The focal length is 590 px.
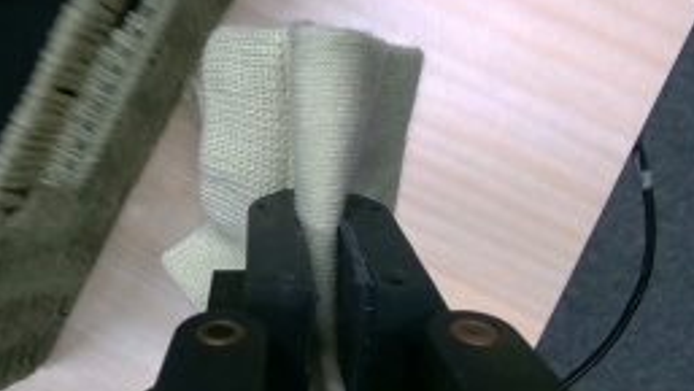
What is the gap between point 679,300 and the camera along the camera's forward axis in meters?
0.97

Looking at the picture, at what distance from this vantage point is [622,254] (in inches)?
37.99

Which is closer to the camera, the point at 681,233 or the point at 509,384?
the point at 509,384

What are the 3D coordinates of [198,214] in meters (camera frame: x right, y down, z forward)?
(-0.070, 0.009, 0.268)

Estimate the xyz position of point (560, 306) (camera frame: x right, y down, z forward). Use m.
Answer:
(0.323, 0.172, 0.960)

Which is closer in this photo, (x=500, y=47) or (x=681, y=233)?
(x=500, y=47)

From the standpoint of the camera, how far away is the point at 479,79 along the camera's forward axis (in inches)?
10.97

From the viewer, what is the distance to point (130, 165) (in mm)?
242

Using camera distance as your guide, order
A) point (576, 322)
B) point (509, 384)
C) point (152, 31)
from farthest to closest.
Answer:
point (576, 322)
point (152, 31)
point (509, 384)

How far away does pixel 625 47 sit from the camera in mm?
284

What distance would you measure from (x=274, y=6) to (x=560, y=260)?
6.86 inches

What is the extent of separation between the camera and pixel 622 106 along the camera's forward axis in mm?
283

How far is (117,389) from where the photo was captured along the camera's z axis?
0.862 feet

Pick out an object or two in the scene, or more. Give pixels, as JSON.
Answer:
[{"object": "pale sock", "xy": [303, 117]}]

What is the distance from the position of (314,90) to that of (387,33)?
185 mm

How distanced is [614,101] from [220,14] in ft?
0.60

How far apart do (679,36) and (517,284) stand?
0.13 m

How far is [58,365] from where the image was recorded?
261 millimetres
